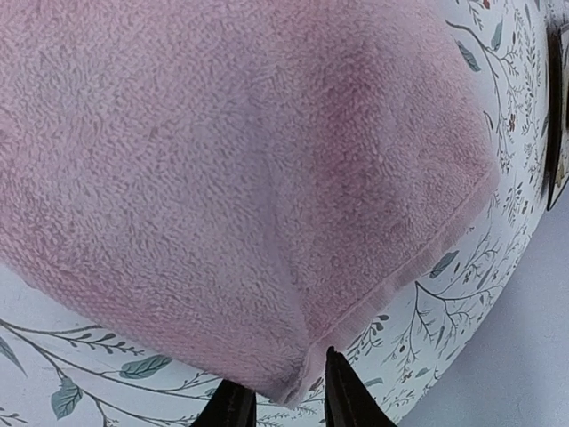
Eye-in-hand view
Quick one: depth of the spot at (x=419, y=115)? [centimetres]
approximately 10 cm

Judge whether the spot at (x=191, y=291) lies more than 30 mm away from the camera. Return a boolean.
true

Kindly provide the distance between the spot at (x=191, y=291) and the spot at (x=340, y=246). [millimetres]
approximately 56 mm

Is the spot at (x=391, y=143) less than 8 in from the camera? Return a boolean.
true

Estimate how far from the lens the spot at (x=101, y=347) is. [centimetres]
approximately 8 cm

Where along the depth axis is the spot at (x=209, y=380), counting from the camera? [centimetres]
approximately 11 cm

